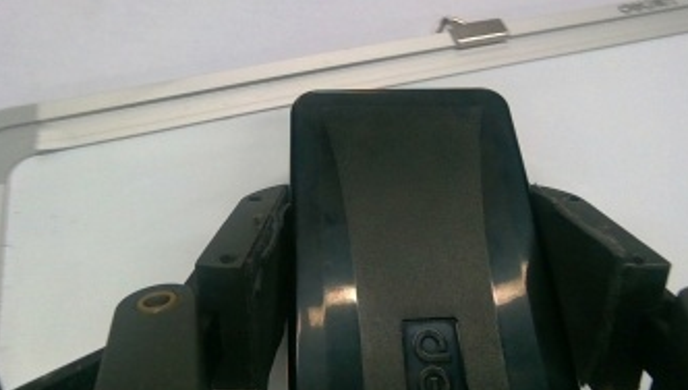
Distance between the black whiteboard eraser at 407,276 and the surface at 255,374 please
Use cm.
Just about 2.9 centimeters.
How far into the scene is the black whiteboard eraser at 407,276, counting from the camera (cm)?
Roughly 7.5 centimeters.
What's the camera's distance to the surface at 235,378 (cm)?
The depth is 6.9 centimeters.
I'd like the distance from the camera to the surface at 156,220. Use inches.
Estimated at 4.8 inches.
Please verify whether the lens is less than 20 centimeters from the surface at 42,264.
yep
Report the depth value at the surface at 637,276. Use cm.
It's 6.2 centimeters away.
